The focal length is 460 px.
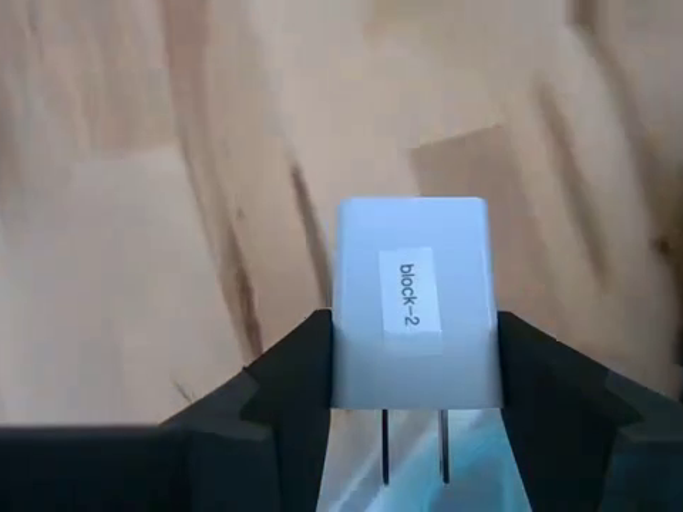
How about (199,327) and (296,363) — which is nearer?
(296,363)

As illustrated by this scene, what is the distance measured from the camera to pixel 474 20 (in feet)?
0.64

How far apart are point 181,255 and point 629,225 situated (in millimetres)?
187

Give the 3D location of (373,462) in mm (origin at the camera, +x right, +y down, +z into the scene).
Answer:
(13, 82, 182)

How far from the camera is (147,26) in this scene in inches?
7.51

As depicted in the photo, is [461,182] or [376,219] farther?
[461,182]

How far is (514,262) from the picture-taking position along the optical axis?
189mm

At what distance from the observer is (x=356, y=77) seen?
0.19m

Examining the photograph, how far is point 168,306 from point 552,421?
5.95 inches

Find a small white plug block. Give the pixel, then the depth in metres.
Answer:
(414, 307), 0.098 metres

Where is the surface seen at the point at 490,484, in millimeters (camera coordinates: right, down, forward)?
(59, 91, 179)

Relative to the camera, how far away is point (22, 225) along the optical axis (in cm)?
18.6

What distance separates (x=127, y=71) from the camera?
0.19m

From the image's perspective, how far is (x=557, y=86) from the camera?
0.19 meters

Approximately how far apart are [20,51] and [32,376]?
127mm

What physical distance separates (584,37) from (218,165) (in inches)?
6.54

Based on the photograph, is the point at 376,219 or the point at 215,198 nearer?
the point at 376,219

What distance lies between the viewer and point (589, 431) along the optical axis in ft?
0.21
